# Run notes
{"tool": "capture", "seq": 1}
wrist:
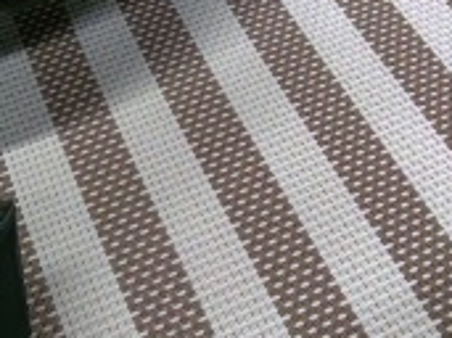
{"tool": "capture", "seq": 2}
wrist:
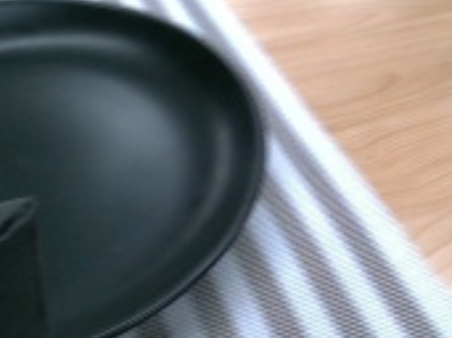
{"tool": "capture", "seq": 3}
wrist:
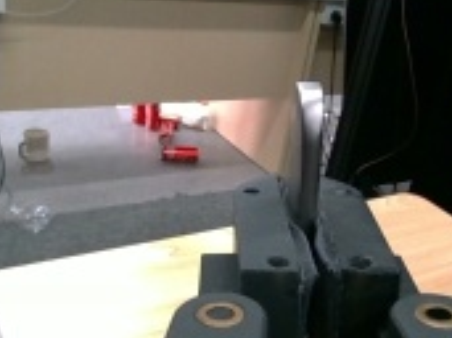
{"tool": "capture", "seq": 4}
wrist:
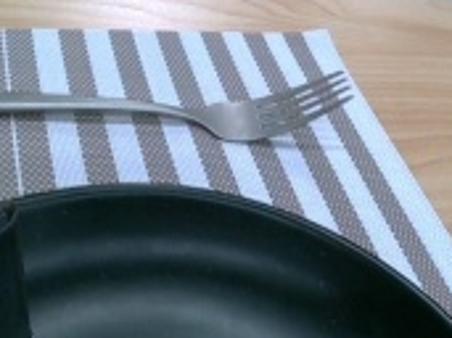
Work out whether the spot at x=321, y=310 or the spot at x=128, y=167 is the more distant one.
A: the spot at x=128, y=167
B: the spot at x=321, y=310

A

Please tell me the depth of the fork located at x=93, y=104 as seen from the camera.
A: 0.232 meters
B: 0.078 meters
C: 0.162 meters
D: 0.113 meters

A

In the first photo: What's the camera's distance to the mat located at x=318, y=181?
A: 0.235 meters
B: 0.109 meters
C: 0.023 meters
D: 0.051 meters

B

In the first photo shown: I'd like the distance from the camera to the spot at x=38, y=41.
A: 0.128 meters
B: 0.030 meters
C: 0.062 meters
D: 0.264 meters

A

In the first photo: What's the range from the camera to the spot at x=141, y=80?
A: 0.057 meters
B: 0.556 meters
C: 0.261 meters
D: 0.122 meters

D

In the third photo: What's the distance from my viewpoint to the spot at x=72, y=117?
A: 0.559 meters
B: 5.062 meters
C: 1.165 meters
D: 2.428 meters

D

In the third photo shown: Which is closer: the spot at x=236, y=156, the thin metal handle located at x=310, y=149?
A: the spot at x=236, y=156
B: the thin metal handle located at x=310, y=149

B

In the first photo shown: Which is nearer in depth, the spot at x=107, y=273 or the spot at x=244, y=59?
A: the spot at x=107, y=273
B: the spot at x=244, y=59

A

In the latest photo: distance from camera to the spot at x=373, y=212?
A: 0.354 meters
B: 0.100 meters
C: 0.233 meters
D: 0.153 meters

C

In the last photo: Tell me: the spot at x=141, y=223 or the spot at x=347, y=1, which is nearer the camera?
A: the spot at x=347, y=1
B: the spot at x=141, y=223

B

